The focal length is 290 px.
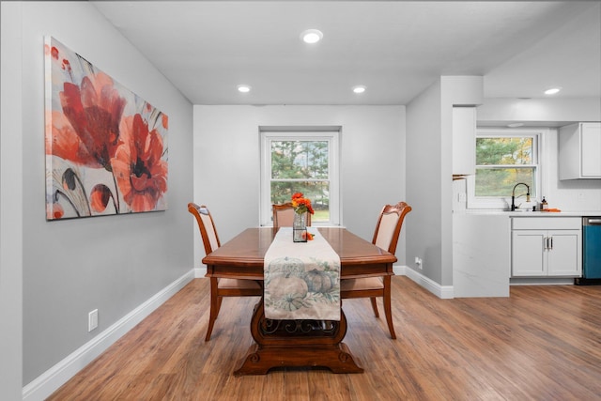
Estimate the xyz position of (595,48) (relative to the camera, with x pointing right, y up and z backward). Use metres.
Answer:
(2.54, 1.31, -2.53)

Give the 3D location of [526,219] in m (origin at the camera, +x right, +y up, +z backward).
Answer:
(2.65, -0.22, -3.45)

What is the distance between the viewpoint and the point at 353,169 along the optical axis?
4020mm

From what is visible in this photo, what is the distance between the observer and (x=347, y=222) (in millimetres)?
4031

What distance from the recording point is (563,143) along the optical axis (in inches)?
156

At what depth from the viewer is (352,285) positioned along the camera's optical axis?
1984 mm

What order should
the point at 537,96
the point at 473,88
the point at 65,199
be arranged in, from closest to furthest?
the point at 65,199 → the point at 473,88 → the point at 537,96

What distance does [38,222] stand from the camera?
145 centimetres

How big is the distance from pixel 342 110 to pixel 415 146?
108 centimetres

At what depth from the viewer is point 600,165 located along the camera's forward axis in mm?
3734

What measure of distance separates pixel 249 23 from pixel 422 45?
4.56ft

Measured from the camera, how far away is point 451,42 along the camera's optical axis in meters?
2.35

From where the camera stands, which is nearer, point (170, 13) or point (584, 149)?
point (170, 13)

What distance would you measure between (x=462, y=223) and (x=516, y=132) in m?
2.02

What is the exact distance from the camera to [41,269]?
148 cm

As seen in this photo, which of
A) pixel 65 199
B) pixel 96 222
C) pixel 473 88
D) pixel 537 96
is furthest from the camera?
pixel 537 96

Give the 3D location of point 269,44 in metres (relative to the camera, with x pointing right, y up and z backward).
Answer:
(-0.25, 1.25, -2.35)

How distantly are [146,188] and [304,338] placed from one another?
1.79 metres

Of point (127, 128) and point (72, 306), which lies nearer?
point (72, 306)

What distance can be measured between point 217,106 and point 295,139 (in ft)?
3.78

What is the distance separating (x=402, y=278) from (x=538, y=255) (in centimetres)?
157

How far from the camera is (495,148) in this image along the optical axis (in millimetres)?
4070

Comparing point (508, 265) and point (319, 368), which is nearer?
point (319, 368)
